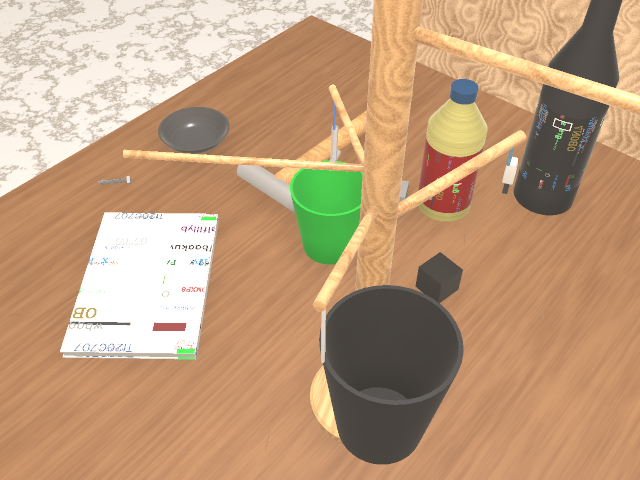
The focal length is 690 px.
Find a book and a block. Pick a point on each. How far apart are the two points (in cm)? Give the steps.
Book: at (144, 288), depth ≈ 77.7 cm
Block: at (439, 277), depth ≈ 75.8 cm
Difference in the image plane ≈ 32.7 cm
Depth difference = 77.7 − 75.8 = 1.9 cm
Straight-line distance = √(difference in the image plane² + depth difference²) = √(32.7² + 1.9²) = 32.8 cm
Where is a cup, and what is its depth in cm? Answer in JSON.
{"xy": [326, 199], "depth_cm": 83.0}
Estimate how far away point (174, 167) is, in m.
0.934
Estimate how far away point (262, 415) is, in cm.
68.2
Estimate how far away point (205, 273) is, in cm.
79.2
